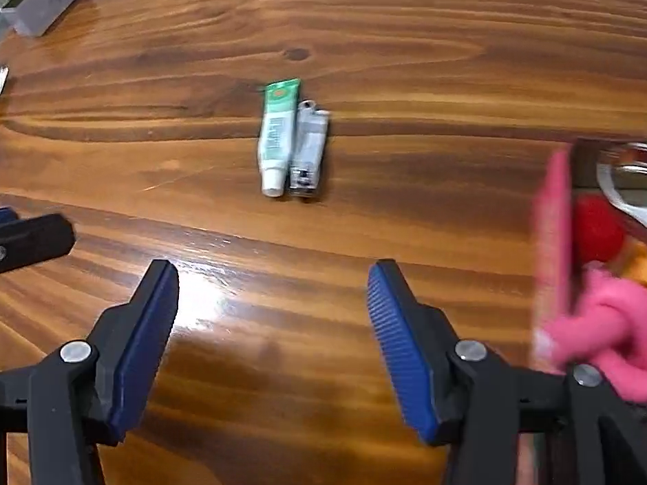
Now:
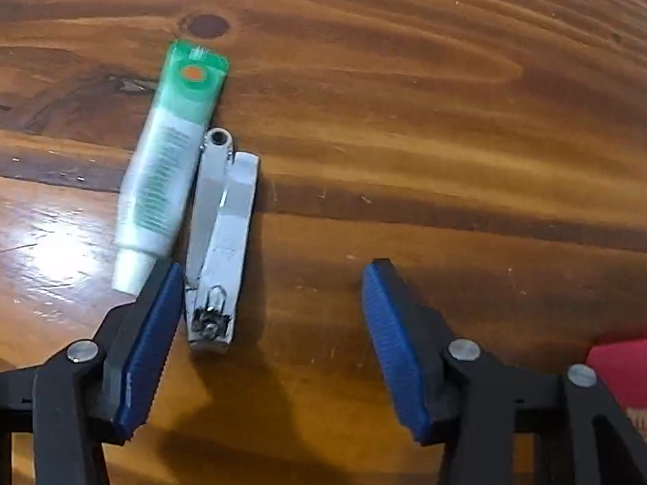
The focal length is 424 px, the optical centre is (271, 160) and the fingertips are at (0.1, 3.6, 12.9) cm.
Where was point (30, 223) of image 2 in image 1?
[210, 158]
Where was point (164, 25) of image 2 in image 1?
[274, 56]
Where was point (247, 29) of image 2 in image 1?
[321, 54]
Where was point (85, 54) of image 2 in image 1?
[231, 75]
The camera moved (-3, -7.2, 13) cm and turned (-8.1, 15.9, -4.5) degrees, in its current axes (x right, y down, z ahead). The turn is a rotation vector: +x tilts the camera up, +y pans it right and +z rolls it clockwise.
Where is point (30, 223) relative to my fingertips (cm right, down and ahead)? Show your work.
Same point in image 1: (210, 158)
Lens distortion: significant, but it mostly cancels in the depth
Without the rotation = (210, 158) rotated by (8.1, -15.9, 4.5) degrees = (83, 84)
Parallax in y = 84 - 223 = -139 px
Pixels from centre = 84 - 160 = -76 px
Depth = (focal length * move down - pixels from centre * move ahead) / parallax = (424 * (-7.2) - (-76) * 13) / (-139) = (-3052.8 - (-988)) / (-139) = -2064.8 / (-139) = 14.9 cm
Right of the camera ≈ -9.7 cm
Down from the camera ≈ 2.5 cm
Offset = (right, down, depth) - fingertips = (-9.7, 2.5, 14.9) - (0.1, 3.6, 12.9) = (-9.8, -1.1, 2.0) cm
Would closing now pinch that exact spot? no
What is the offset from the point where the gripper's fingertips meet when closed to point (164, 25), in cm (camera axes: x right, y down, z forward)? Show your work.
Same point in image 1: (274, 56)
Lens distortion: too large to triangulate
Depth by eye ≈ 18.0 cm
Right of the camera ≈ -4.8 cm
Down from the camera ≈ -6.1 cm
Offset = (right, down, depth) - fingertips = (-4.8, -6.1, 18.0) - (0.1, 3.6, 12.9) = (-4.9, -9.7, 5.1) cm
Would closing now pinch that exact spot? no
